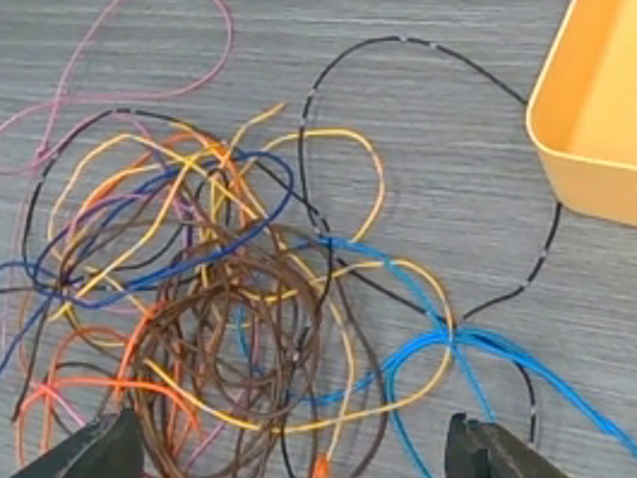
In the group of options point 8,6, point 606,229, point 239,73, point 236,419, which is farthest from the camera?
point 8,6

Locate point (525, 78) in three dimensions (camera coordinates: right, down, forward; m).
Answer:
(0.082, -0.063, 0.380)

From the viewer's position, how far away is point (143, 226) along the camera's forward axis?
1.389 feet

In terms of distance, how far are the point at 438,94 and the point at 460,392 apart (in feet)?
0.406

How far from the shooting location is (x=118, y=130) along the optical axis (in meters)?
0.446

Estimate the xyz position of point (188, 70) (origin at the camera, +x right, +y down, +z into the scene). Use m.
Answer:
(-0.060, -0.077, 0.443)

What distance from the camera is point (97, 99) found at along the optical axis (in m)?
0.457

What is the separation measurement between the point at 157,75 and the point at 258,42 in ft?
0.170

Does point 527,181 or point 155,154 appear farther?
point 155,154

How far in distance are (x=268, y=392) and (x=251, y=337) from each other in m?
0.025

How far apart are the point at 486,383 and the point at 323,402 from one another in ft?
0.210

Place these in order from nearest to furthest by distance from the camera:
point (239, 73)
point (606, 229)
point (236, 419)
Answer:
point (606, 229)
point (236, 419)
point (239, 73)

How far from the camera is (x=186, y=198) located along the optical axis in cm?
41.7

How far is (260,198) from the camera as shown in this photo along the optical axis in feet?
1.332

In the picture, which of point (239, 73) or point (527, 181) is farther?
point (239, 73)

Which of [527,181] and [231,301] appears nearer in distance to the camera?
[527,181]

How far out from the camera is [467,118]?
383 mm

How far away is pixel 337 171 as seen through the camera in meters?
0.397

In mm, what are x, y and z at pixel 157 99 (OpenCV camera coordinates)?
(-75, -64, 444)

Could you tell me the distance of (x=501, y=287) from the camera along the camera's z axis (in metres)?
0.355

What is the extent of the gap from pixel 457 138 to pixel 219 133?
0.108 metres

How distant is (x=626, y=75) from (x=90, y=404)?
25.7cm

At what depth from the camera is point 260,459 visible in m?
0.366
